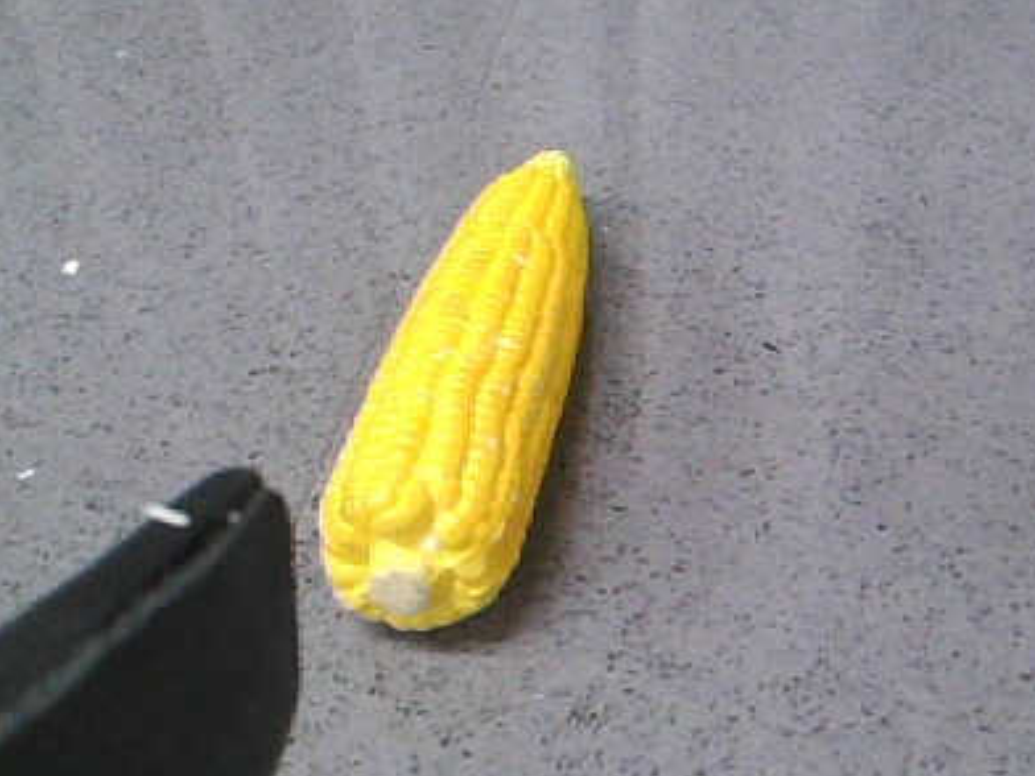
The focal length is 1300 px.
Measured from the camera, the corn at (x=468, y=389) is 0.316 m away.
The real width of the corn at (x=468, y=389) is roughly 0.048 m.
